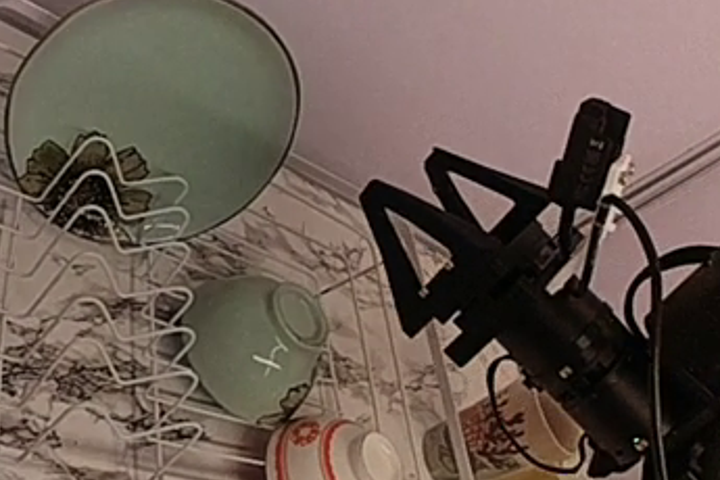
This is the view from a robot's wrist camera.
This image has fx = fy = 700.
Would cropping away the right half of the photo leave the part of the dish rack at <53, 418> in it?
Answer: Yes
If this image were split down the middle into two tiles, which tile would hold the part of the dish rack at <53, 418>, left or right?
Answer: Left
